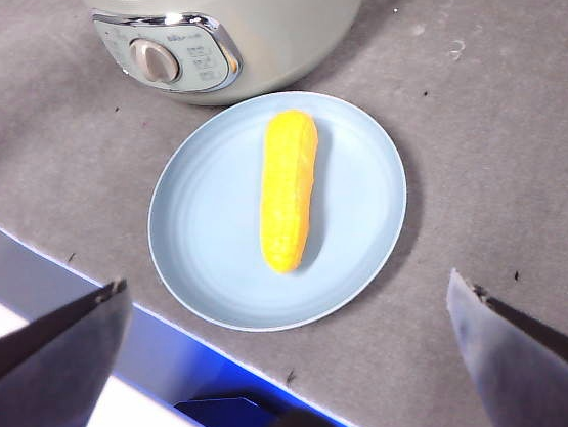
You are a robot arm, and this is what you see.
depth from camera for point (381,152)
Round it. Looks like 14 inches.
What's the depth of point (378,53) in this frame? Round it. The depth is 16 inches.
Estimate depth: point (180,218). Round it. Approximately 15 inches.
